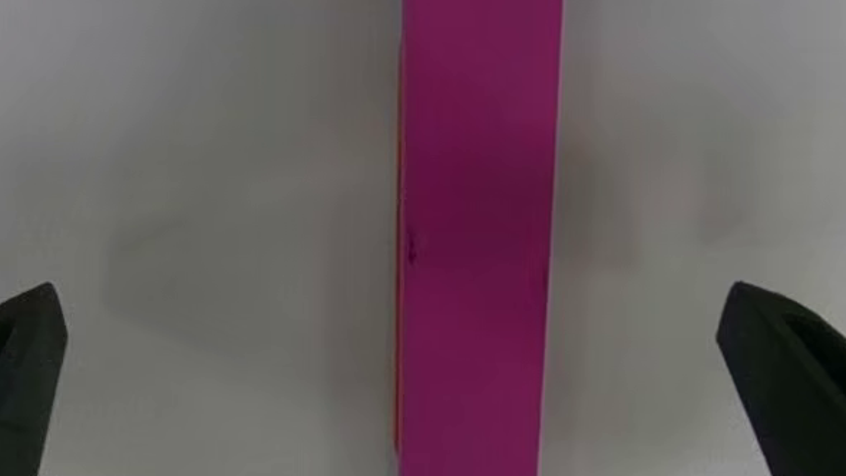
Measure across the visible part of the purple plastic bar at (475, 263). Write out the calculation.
Actual size: about 2.0 cm
Endpoints: (400, 262), (548, 264)
Size in pixels = sqrt((548 - 400)^2 + (264 - 262)^2) = 148 px
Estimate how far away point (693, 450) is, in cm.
14.5
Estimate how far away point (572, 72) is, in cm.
13.0
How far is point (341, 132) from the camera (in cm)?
13.2
